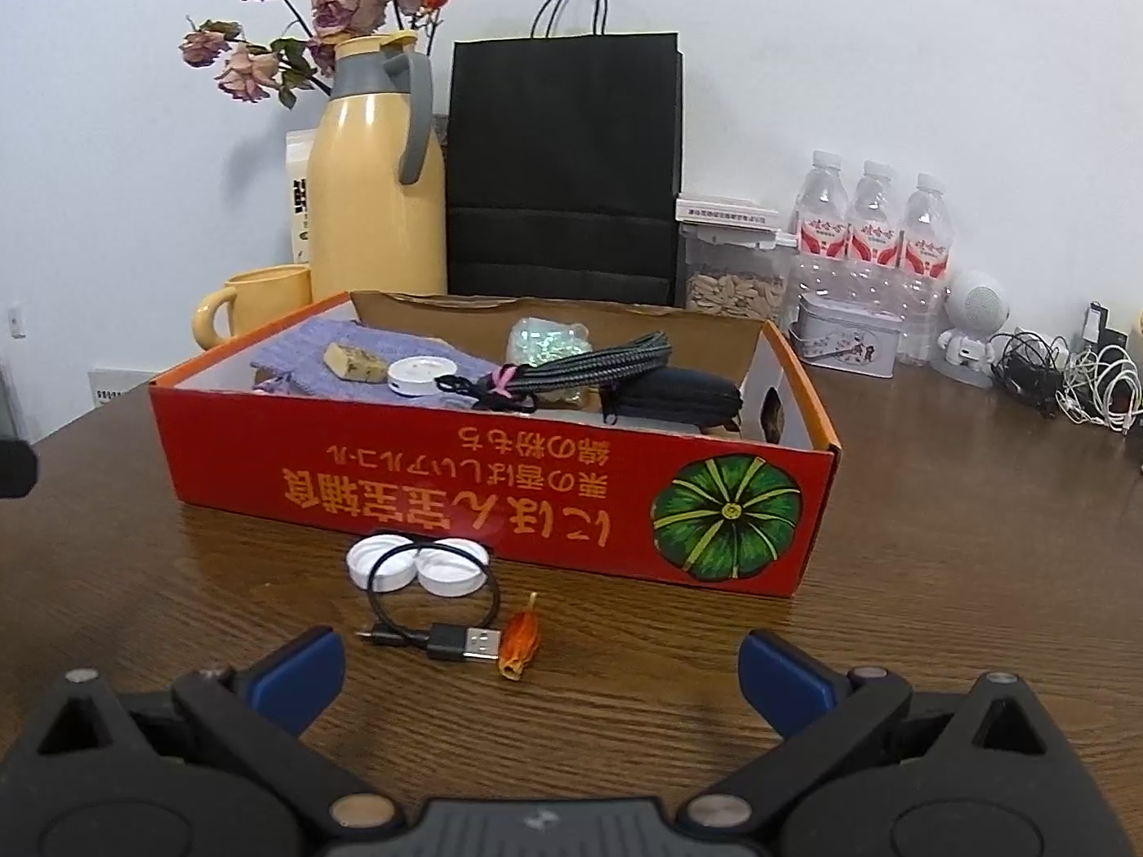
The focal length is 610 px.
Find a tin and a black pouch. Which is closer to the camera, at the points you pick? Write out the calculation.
Tin: pixel (849, 341), depth ≈ 54.2 cm
Black pouch: pixel (673, 394), depth ≈ 28.6 cm
Compare the depths: 28.6 < 54.2
Closer: black pouch
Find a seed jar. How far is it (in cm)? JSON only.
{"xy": [735, 277], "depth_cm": 55.8}
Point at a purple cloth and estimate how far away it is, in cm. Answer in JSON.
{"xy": [313, 353], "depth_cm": 32.3}
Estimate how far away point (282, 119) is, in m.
0.724
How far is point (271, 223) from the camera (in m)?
0.808
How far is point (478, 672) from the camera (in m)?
0.210
